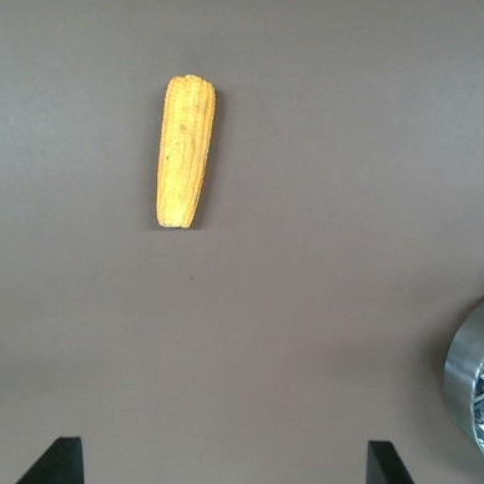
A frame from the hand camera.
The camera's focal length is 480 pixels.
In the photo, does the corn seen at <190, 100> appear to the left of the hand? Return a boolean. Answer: True
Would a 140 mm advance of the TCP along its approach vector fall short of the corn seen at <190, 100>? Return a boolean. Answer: True
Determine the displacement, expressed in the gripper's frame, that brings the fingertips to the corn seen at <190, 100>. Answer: Left: 57 mm, then up: 197 mm, then forward: 342 mm
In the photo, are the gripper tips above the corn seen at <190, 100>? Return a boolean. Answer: False
